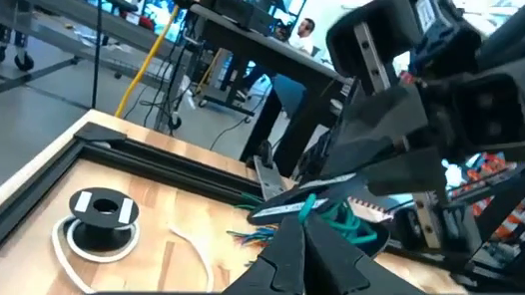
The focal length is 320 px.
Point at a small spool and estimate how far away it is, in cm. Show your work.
Position in the image: (104, 209)
Edge pixels: (103, 188), (103, 251)
Size in pixels = 251 − 188 = 63 px
Physical size ≈ 7.0 cm
Depth = focal length × physical size / size in pixels = 320 × 7.0 / 63 = 35.6 cm
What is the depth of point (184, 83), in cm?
220.4
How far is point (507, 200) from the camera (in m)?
0.604
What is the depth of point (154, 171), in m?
0.478
